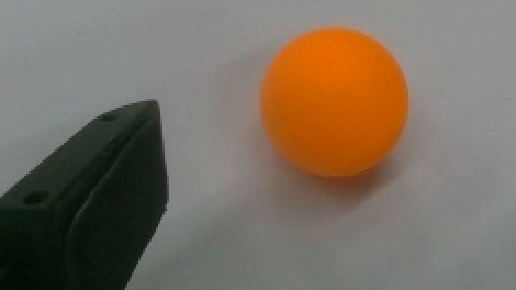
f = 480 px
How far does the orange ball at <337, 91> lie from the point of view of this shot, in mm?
approximately 114 mm
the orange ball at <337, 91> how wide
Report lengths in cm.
approximately 3.7 cm
